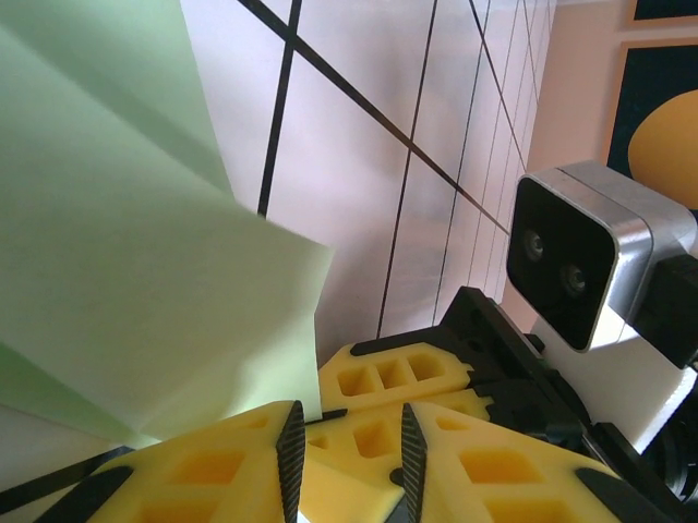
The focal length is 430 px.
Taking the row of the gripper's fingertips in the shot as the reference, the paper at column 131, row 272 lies above it.
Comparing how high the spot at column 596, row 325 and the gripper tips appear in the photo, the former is higher.
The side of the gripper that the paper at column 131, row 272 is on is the left.
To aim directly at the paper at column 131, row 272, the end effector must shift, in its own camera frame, up.
